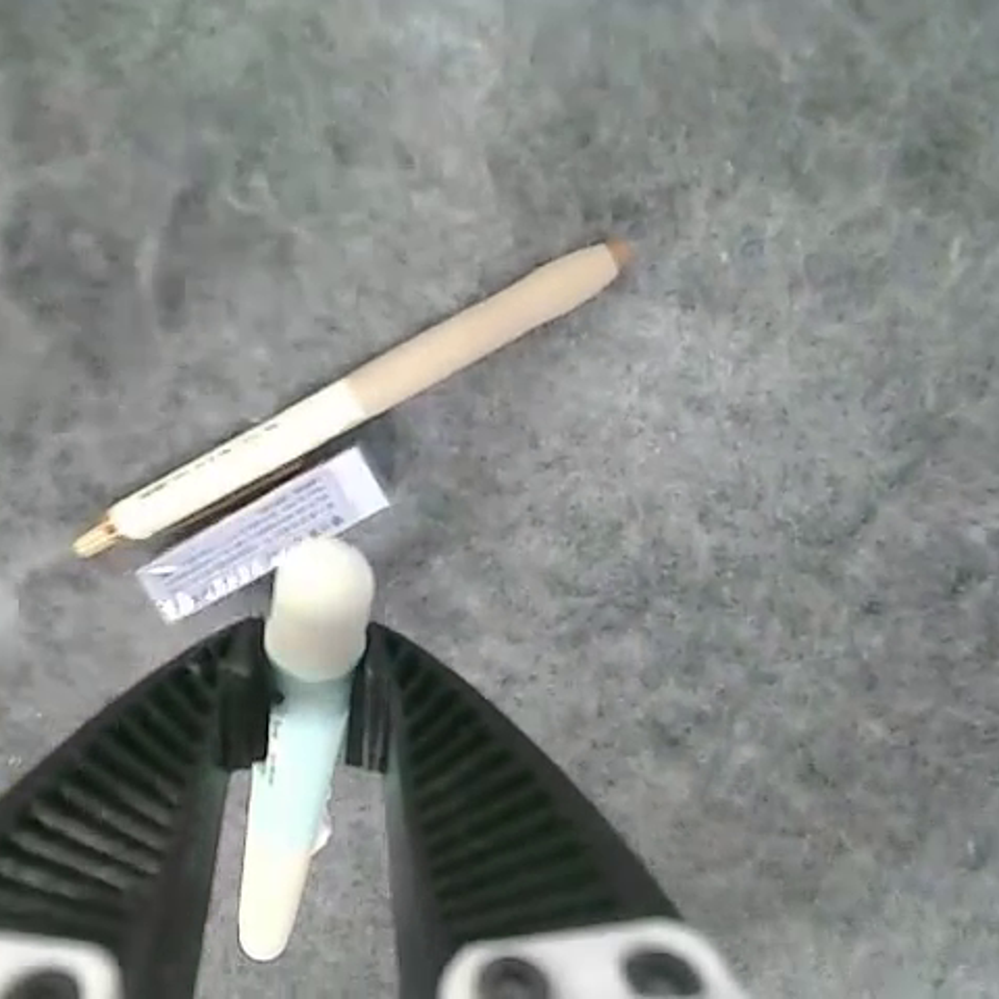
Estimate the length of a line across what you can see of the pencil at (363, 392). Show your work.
Physical size ~ 15.0 cm
Edge pixels: (73, 552), (623, 251)
Apparent size = sqrt((623 - 73)**2 + (552 - 251)**2) = 627 px
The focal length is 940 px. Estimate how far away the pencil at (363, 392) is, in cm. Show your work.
Depth = focal length * physical size / apparent size = 940 * 15.0 / 627 = 22.5 cm
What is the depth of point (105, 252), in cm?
21.5
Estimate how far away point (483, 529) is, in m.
0.228
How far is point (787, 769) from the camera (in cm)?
23.9
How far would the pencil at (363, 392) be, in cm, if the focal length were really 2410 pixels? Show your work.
Depth = focal length * physical size / apparent size = 2410 * 15.0 / 627 = 57.7 cm
